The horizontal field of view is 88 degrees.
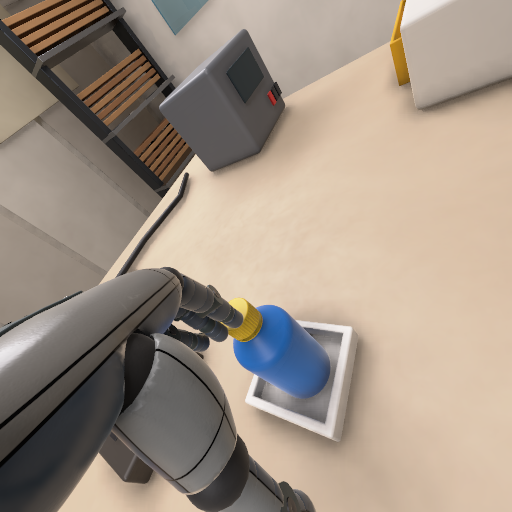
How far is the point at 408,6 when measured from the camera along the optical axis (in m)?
0.43

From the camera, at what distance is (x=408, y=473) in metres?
0.21

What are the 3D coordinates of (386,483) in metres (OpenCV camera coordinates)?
(0.109, 0.189, 0.218)

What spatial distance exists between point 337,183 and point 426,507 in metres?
0.45

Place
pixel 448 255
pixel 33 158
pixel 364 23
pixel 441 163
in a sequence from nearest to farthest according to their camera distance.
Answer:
pixel 448 255
pixel 441 163
pixel 364 23
pixel 33 158

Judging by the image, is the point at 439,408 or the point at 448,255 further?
the point at 448,255

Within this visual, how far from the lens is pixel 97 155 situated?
2.28 m

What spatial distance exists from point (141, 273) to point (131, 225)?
8.639ft

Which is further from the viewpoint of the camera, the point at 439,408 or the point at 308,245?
the point at 308,245

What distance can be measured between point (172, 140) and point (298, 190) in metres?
2.13

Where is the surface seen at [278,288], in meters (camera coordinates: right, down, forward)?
(0.036, 0.052, 0.421)

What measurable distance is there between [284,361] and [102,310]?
7.33 inches

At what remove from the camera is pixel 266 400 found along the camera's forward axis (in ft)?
1.02

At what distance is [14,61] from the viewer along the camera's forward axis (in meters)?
1.88

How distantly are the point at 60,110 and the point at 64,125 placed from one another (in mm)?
115

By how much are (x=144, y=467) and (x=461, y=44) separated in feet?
2.46

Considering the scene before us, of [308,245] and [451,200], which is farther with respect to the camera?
[308,245]

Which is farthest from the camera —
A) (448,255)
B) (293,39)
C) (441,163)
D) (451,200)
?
(293,39)

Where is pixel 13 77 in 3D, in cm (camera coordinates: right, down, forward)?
(-173.3, -127.5, 187.1)

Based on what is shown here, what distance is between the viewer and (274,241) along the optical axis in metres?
0.50

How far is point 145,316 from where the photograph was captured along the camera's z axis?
8.5 centimetres

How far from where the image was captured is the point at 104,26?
6.113 ft

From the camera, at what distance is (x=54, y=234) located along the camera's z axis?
6.610ft
